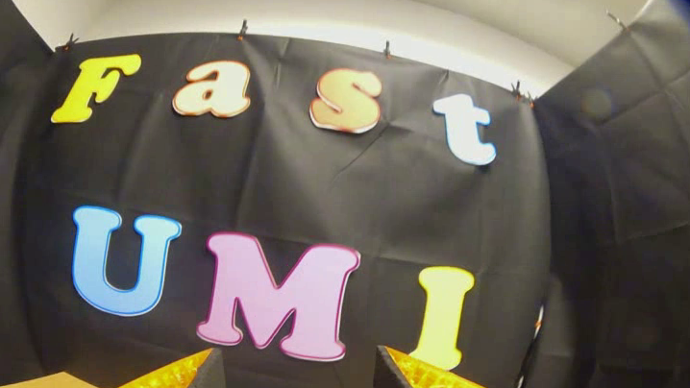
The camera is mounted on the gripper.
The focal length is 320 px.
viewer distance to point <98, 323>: 0.520 m.
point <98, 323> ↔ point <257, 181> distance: 0.595 m.
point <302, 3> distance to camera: 1.166 m.
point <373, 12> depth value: 1.223 m.
